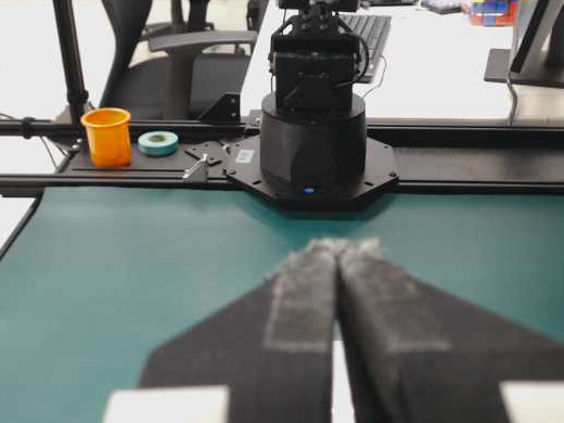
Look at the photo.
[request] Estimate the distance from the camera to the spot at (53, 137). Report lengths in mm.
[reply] 950 mm
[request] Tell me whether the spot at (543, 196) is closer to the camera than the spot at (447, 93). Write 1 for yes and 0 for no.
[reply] 1
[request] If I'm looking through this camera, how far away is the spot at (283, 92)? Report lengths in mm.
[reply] 736 mm
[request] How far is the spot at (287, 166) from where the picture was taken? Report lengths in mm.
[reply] 755 mm
